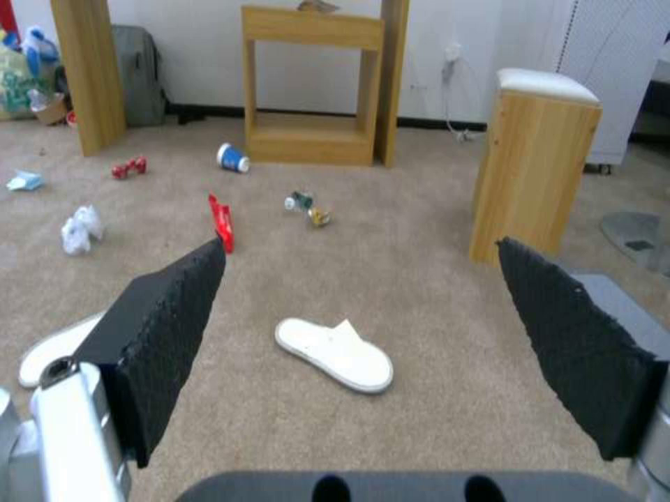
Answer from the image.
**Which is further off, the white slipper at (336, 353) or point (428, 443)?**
The white slipper at (336, 353).

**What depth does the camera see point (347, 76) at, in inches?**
79.4 in.

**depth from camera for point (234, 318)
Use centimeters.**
78.8 cm.

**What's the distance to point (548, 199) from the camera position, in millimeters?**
916 mm.

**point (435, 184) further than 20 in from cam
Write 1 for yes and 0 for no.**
1

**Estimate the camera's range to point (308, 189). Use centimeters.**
134.5 cm.

